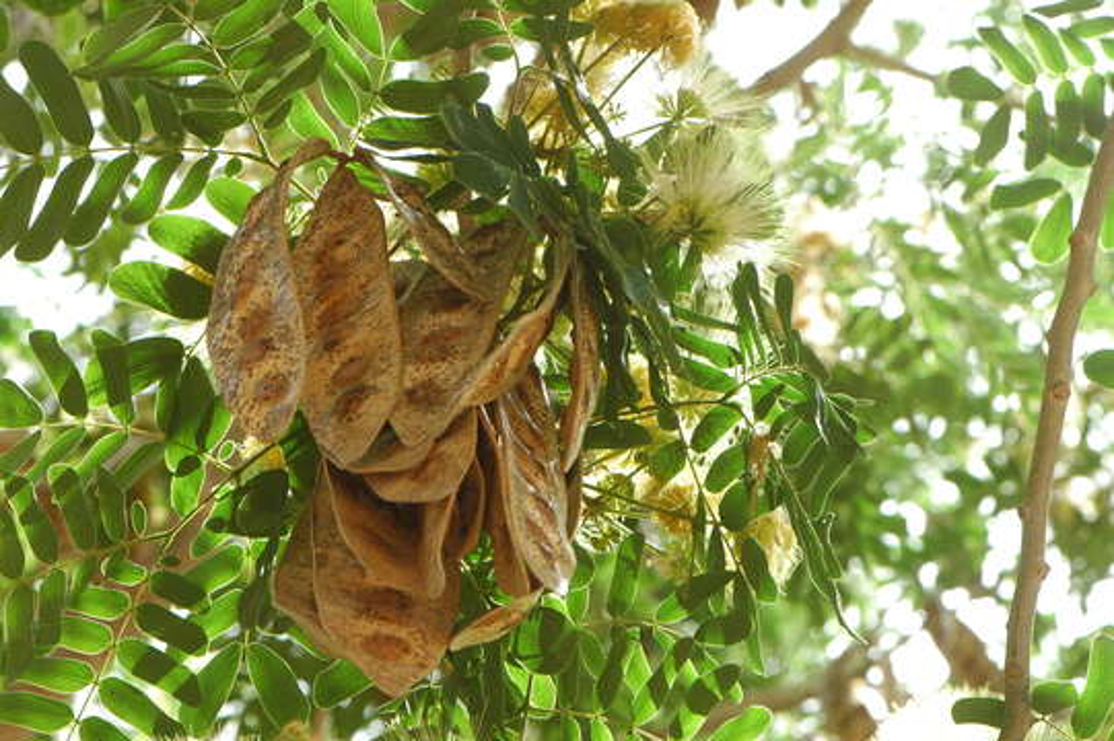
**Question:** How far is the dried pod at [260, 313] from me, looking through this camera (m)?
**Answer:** Seen from the camera, the dried pod at [260, 313] lies at a depth of 1.004m.

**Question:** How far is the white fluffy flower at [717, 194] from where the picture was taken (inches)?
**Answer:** In camera coordinates, the white fluffy flower at [717, 194] has a depth of 45.0in.

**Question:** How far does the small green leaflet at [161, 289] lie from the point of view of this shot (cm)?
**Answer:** The camera is separated from the small green leaflet at [161, 289] by 113.7cm.

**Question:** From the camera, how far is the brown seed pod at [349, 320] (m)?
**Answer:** From the lens, the brown seed pod at [349, 320] is about 1.016m away.

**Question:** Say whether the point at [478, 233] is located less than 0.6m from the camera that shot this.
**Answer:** no

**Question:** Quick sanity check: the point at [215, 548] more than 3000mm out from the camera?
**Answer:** no

